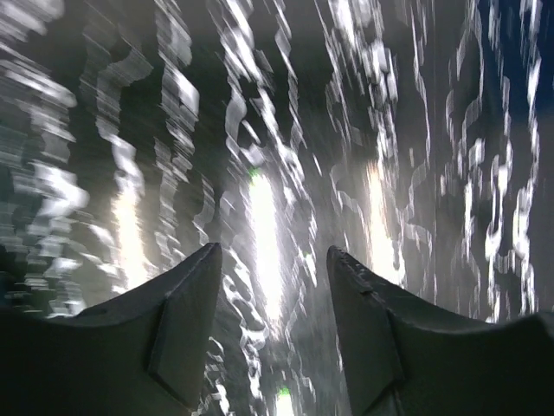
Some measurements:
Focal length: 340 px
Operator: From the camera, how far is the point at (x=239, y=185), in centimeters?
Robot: 31.0
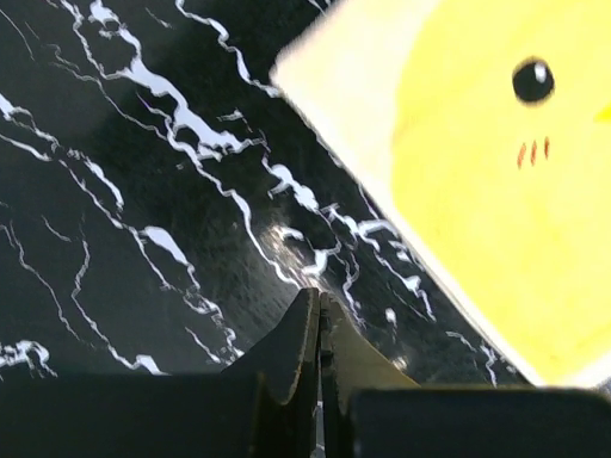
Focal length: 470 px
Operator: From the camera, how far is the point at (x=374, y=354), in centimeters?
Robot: 9.1
